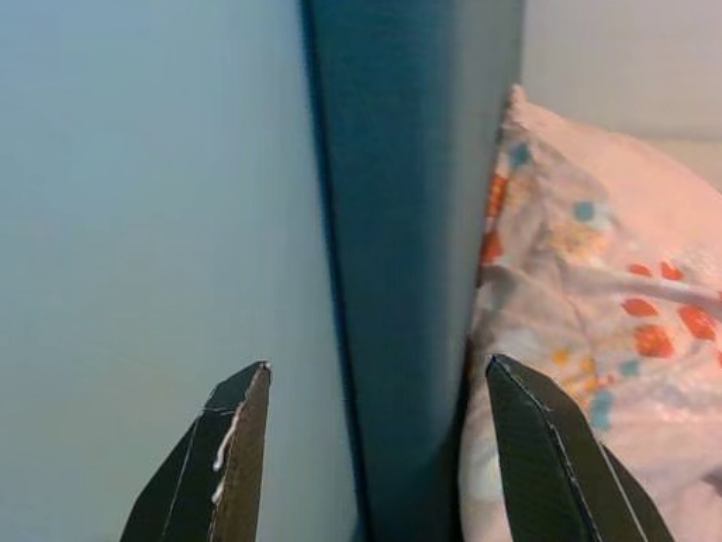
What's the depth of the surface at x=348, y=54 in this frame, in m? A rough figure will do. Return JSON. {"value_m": 0.33}
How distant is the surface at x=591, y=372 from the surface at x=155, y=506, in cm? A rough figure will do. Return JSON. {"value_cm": 45}
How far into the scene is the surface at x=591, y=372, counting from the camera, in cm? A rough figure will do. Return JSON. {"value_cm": 46}
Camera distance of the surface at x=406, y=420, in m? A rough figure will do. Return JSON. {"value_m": 0.49}
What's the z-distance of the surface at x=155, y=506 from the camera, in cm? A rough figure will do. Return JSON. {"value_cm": 7}
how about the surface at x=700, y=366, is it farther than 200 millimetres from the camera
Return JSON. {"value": true}
